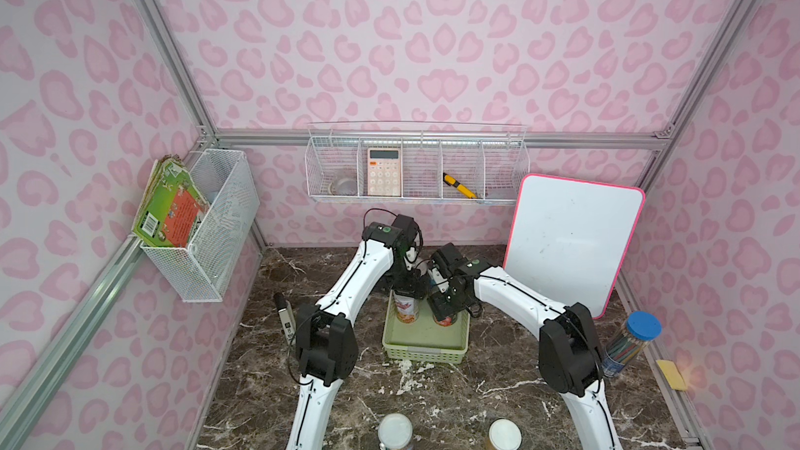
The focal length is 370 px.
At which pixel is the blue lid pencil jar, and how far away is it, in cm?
(642, 326), 79.6 cm
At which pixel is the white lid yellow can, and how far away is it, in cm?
(395, 430), 71.7 cm
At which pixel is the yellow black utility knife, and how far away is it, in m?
(449, 181), 1.007 m
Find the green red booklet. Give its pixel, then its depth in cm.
(172, 205), 74.4 cm
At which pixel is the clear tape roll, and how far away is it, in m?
(348, 187), 0.992 m
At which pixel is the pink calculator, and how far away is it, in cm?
(384, 163), 96.5 cm
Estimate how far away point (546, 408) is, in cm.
88.1
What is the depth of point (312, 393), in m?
0.630
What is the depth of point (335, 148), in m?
0.971
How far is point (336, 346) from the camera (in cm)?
59.5
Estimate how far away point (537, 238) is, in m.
0.940
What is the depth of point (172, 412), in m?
0.840
